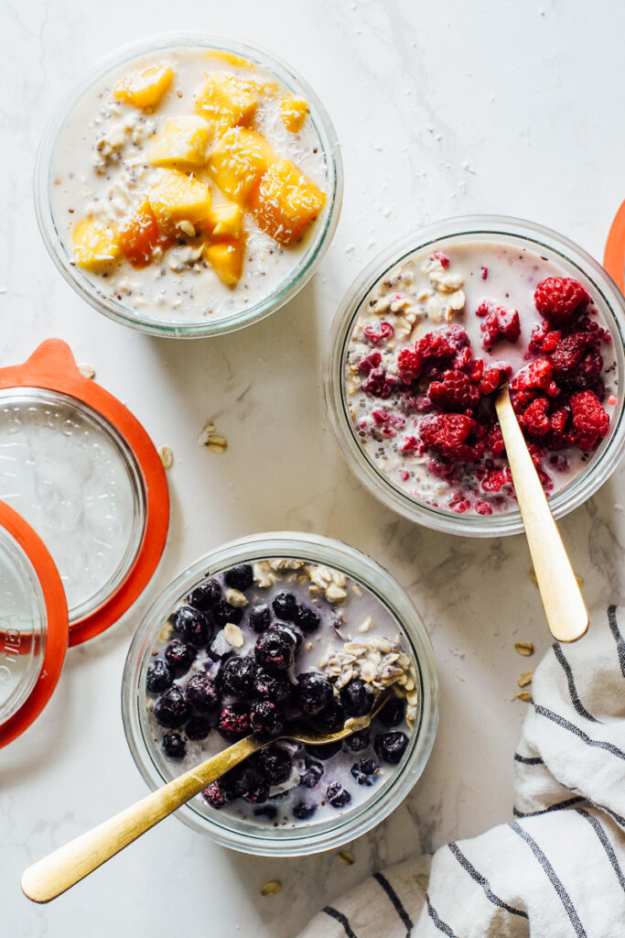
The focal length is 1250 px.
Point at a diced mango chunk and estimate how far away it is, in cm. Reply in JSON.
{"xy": [285, 201], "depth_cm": 40.6}
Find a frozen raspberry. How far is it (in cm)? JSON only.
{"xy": [452, 436], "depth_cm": 41.4}
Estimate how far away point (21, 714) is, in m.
0.462
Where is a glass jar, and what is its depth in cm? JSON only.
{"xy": [254, 829], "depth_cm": 43.0}
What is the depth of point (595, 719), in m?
0.446
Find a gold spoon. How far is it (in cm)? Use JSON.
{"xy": [159, 809], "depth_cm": 38.7}
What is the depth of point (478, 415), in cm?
42.5
